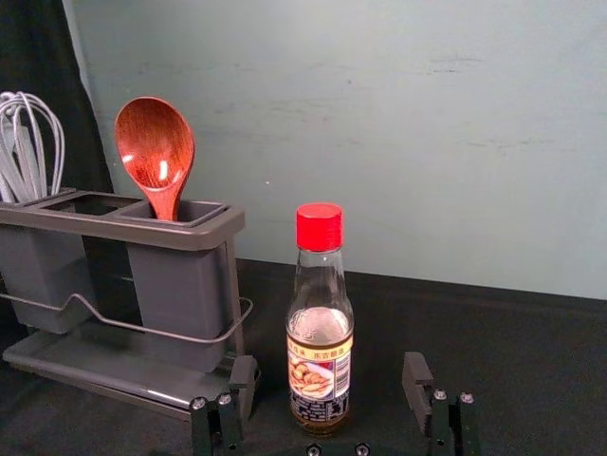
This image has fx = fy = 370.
### What's the minimum gripper opening that fits around the bottle? No need to be exact. Reply in plain English.
Best guess: 44 millimeters.

### What is the distance between the camera and the bottle? No need to be exact. Reply in plain English.
248 millimeters.

